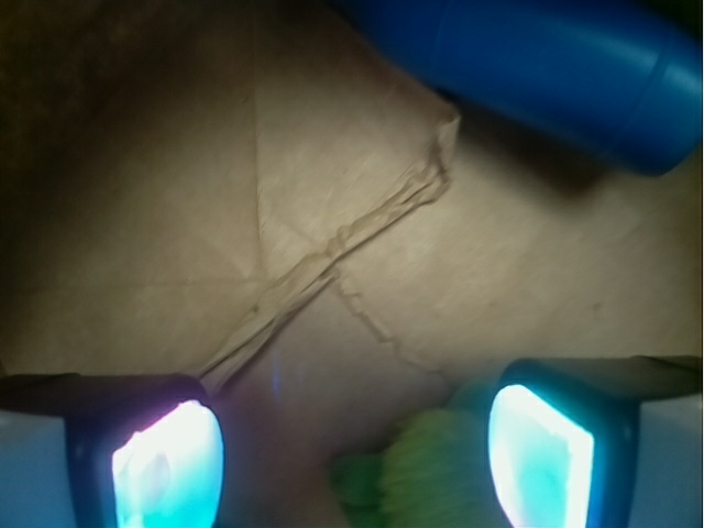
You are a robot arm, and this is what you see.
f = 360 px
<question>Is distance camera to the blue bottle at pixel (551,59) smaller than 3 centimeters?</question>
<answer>No.</answer>
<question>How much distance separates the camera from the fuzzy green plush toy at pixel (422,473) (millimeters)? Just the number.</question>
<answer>82</answer>
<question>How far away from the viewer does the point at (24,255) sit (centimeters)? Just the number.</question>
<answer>11.1</answer>
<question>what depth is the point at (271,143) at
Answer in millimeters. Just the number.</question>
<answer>106</answer>
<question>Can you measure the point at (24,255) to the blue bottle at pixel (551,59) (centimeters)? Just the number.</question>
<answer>15.6</answer>
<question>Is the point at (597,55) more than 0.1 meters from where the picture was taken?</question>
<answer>No.</answer>
